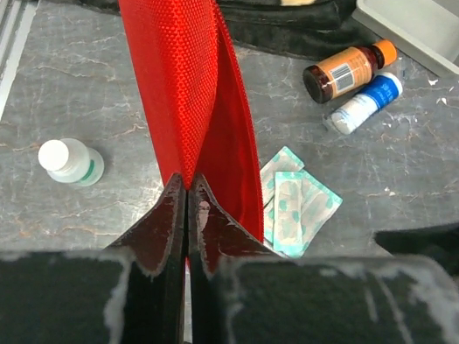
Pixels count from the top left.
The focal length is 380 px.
1. how far away is the white blue-capped bottle at x=379, y=94 from the lid at x=54, y=150
No need to be exact.
343 millimeters
2. Could you figure out which of the white blue-capped bottle at x=379, y=94 and the lid at x=54, y=150 is farther away?
the white blue-capped bottle
3. Please work out how wide the lid at x=54, y=150 is. No need to be exact.
27 millimeters
